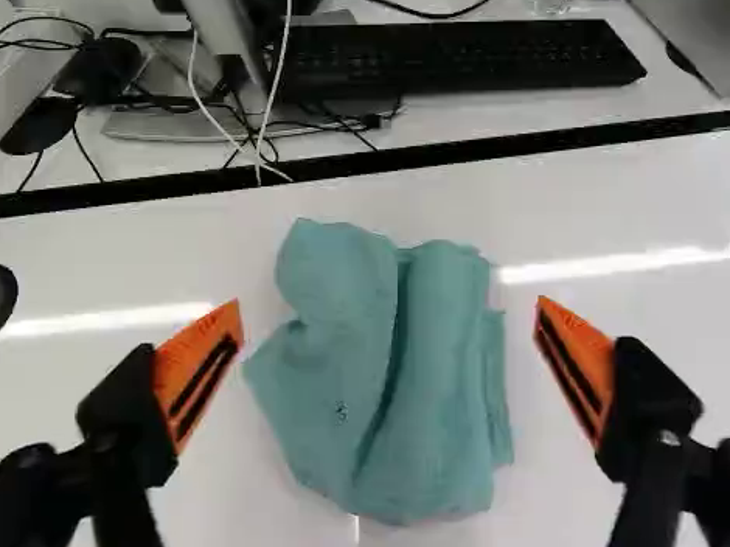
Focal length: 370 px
So how long's the keyboard at (x=389, y=59)? No need to be exact.
Answer:
That's around 416 mm.
